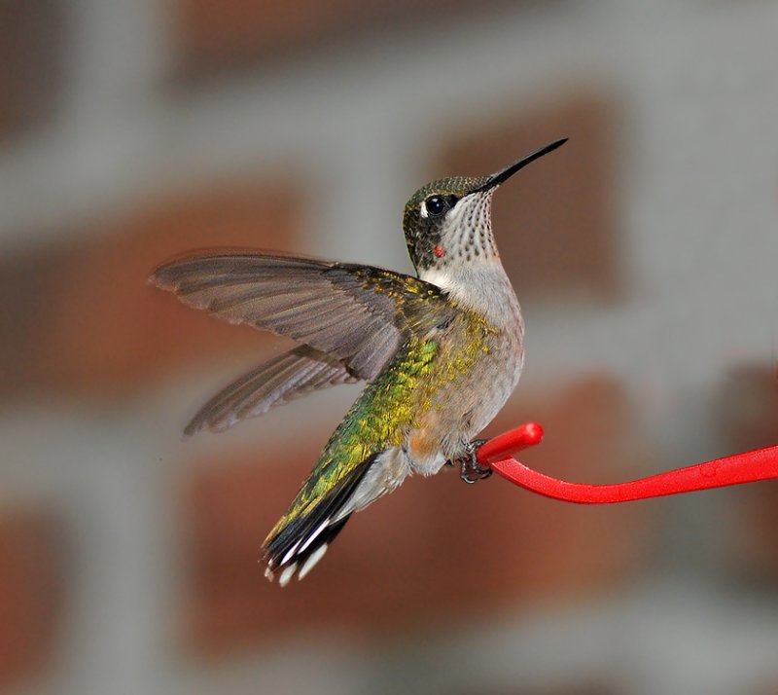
From this vantage point, how far off is the hummingbird near (379,345)? Measure in centimetres. Just the number. 26.0
